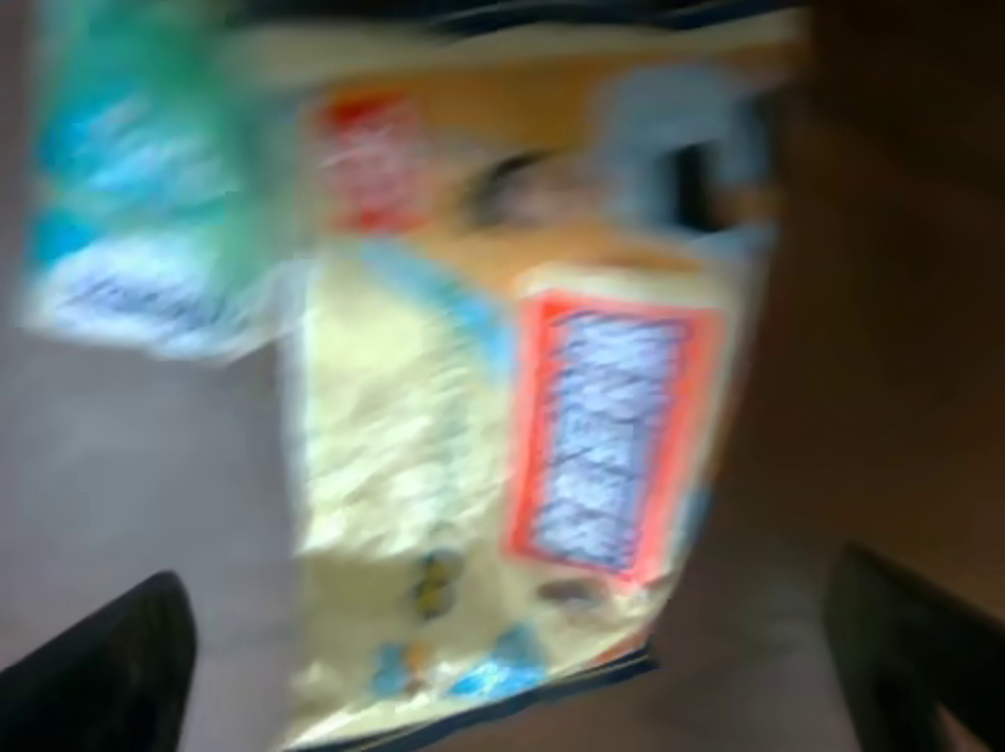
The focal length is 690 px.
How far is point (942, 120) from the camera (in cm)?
21.0
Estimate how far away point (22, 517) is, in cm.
18.6
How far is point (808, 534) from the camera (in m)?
0.269
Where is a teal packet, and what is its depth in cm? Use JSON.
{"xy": [160, 245], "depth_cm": 13.7}
